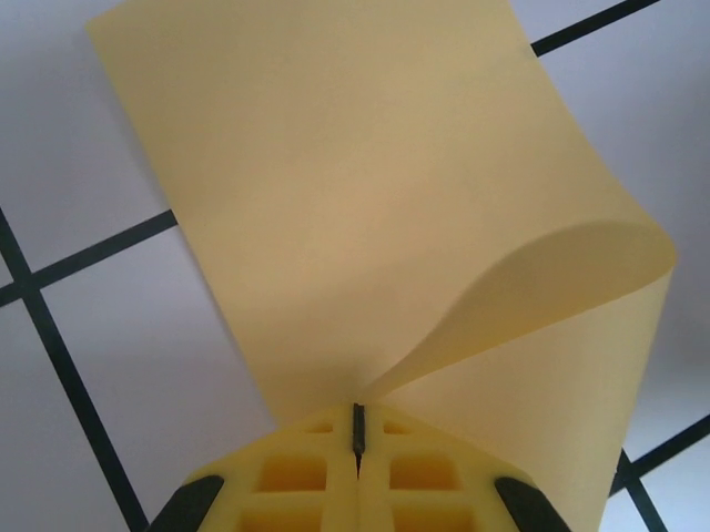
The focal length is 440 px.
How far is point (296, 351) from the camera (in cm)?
9.7
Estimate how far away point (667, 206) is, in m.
0.108
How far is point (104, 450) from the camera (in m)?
0.092
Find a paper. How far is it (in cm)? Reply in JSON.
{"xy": [397, 210], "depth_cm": 10.3}
